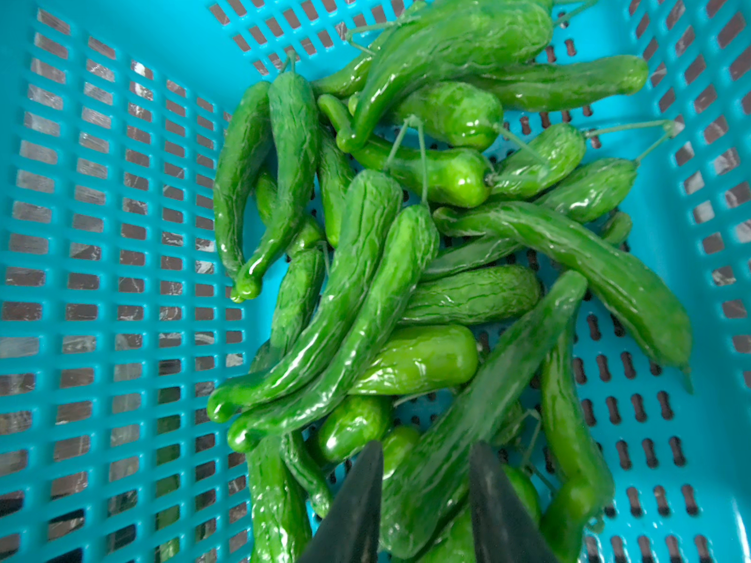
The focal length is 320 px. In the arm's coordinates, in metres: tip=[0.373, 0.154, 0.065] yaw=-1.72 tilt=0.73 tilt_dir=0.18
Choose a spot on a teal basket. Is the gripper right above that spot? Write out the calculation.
Teal basket: at (747, 467)
Spot straight below the gripper: (437, 444)
Offset right in the image ≈ 0.102 m
Offset up in the image ≈ -0.007 m
Image right, in the arm's axes = (cos(yaw), sin(yaw)) = (cos(-1.72), sin(-1.72)) = (-0.149, -0.989)
Image up, in the arm's axes = (-sin(yaw), cos(yaw)) = (0.989, -0.149)
Move = offset right × image right + offset up × image up = 0.102 × (-0.149, -0.989) + (-0.007) × (0.989, -0.149) = (-0.022, -0.100) m
Goal = tip + move = (0.373, 0.154) + (-0.022, -0.100) = (0.351, 0.054) m
Length of the move = √((-0.022)² + (-0.100)²) = 0.102 m
Lined up (within 0.02 m)? 0.102 ≥ 0.02, so no
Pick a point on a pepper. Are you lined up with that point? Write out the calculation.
Pepper: at (634, 293)
Spot straight below the gripper: (437, 444)
Offset right in the image ≈ 0.068 m
Offset up in the image ≈ 0.048 m
Image right, in the arm's axes = (cos(yaw), sin(yaw)) = (cos(-1.72), sin(-1.72)) = (-0.149, -0.989)
Image up, in the arm's axes = (-sin(yaw), cos(yaw)) = (0.989, -0.149)
Move = offset right × image right + offset up × image up = 0.068 × (-0.149, -0.989) + 0.048 × (0.989, -0.149) = (0.037, -0.074) m
Goal = tip + move = (0.373, 0.154) + (0.037, -0.074) = (0.410, 0.080) m
Length of the move = √(0.037² + (-0.074)²) = 0.083 m
Lined up (within 0.02 m)? 0.083 ≥ 0.02, so no
